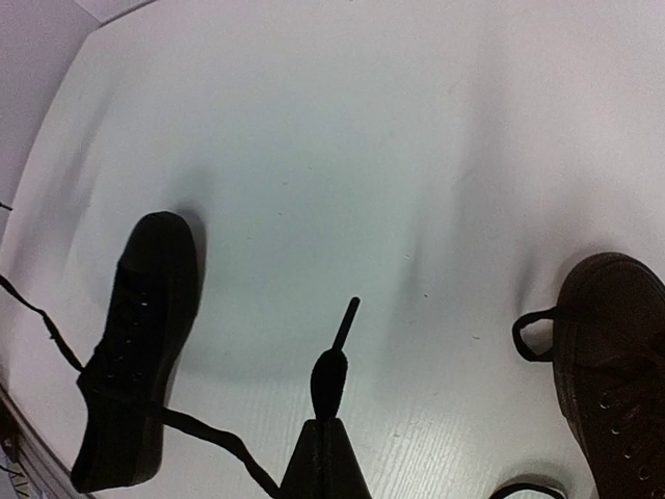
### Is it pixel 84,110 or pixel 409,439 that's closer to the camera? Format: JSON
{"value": "pixel 409,439"}

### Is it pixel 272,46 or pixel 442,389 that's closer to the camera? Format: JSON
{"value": "pixel 442,389"}

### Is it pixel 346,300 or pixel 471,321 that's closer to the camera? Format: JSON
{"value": "pixel 471,321"}

